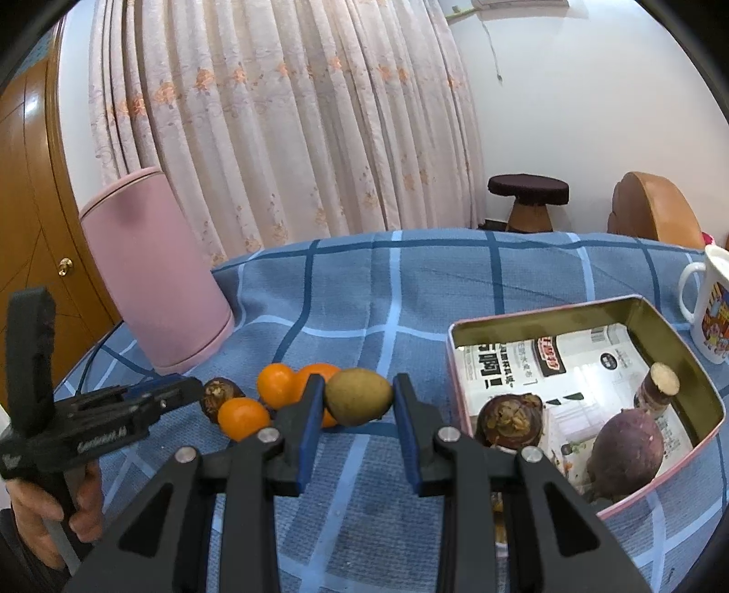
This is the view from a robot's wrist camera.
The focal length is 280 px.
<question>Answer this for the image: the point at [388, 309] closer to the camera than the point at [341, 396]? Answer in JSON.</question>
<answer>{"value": false}</answer>
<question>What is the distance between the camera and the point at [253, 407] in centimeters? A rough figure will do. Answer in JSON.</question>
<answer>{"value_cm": 18}</answer>
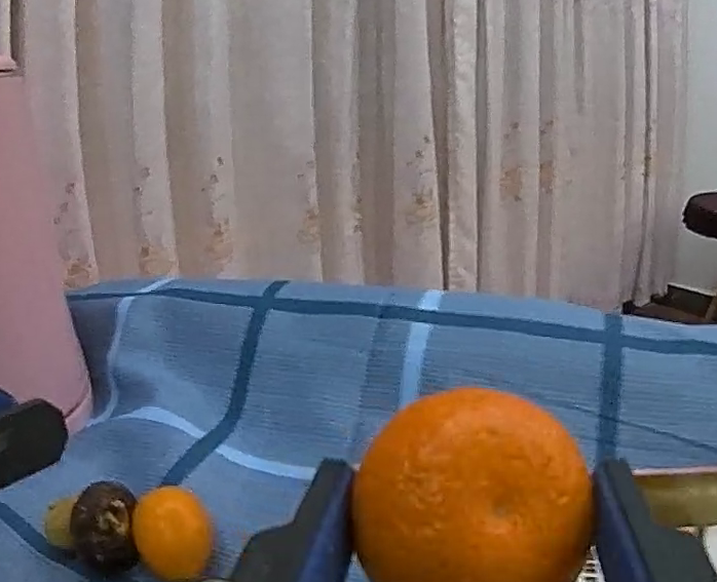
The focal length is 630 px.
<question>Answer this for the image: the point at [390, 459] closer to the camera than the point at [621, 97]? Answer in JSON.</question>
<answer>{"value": true}</answer>
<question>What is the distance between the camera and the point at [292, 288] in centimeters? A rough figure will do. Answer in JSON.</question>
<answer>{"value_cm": 40}</answer>
